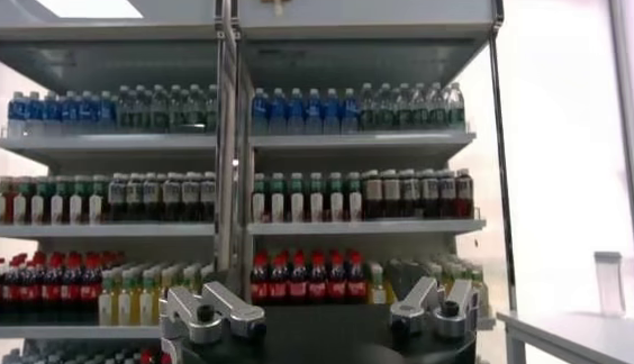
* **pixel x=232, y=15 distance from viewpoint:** 131.7 centimetres.
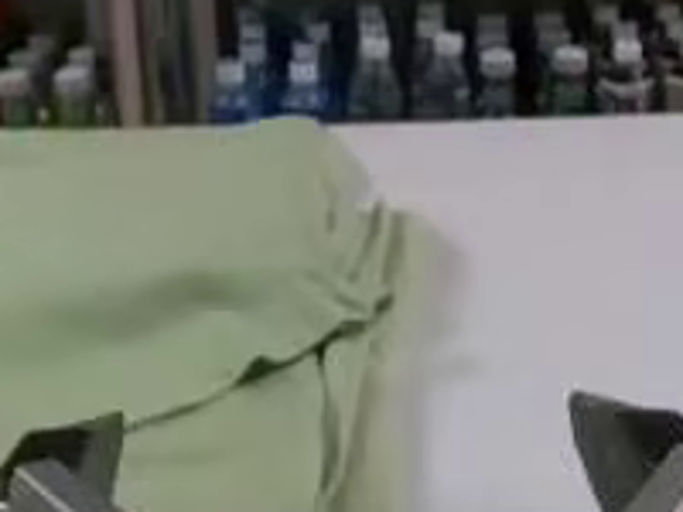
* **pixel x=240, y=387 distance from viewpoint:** 36.0 centimetres.
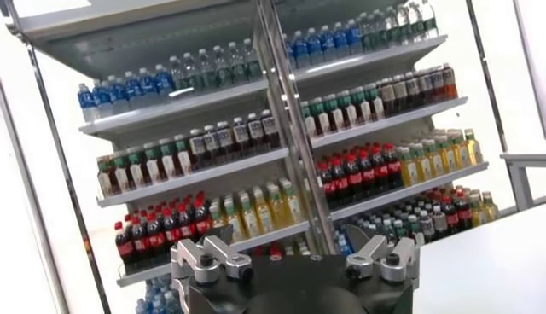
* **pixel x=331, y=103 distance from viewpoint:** 139.1 centimetres.
